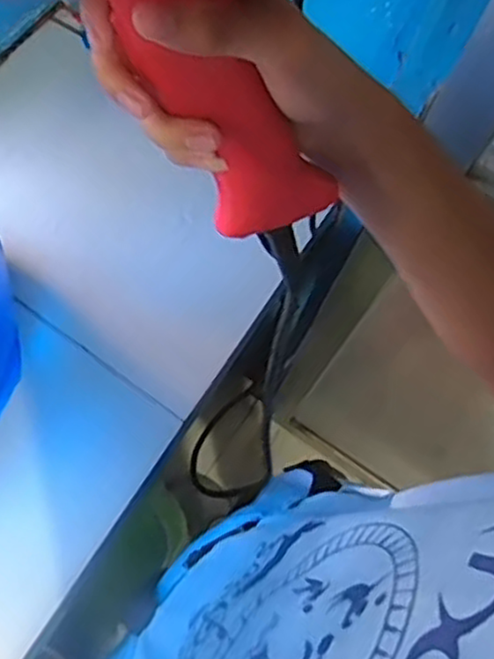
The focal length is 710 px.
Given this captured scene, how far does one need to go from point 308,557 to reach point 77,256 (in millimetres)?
412

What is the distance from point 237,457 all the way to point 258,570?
1.083 metres

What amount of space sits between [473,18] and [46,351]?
46.5 centimetres

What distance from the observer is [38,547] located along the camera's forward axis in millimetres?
639

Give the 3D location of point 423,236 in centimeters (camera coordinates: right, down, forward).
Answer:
(9.3, -5.2, 37.9)

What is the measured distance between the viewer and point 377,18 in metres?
0.550

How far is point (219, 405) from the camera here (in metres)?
1.509

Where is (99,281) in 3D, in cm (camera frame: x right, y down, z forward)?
(-14.6, -5.1, 69.6)

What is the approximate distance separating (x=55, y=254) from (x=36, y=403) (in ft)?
0.483

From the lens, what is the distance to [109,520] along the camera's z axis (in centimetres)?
64.2

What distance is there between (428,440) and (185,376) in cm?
85.3

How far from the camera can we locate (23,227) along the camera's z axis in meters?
0.710

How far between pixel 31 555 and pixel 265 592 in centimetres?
30.6

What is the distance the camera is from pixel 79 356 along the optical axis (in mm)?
671

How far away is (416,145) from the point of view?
1.125 ft

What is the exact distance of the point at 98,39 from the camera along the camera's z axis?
26.1 cm

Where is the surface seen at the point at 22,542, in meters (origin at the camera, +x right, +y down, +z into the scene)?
(-0.192, 0.172, 0.639)

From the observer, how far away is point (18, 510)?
0.645m
